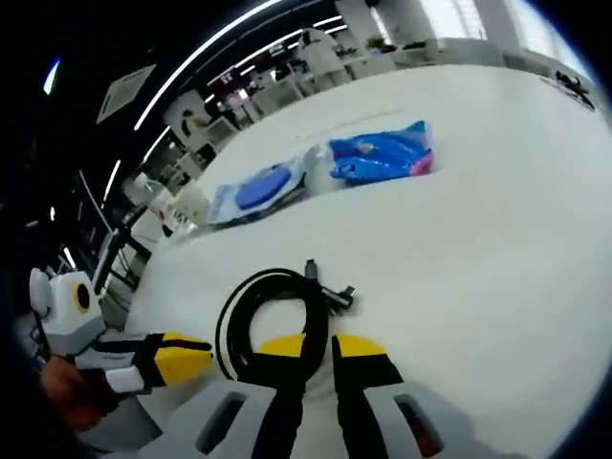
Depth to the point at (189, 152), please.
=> Around 3.13 m.
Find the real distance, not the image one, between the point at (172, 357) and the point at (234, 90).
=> Around 3.82 m.
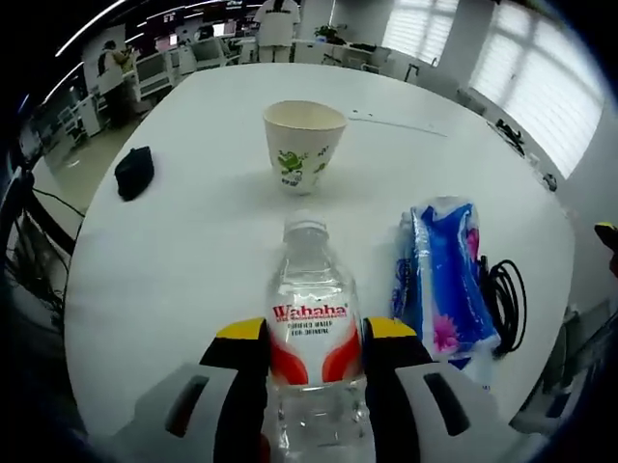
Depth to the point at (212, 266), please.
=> Around 0.16 m.
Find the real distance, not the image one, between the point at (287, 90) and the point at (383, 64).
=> Around 2.94 m.
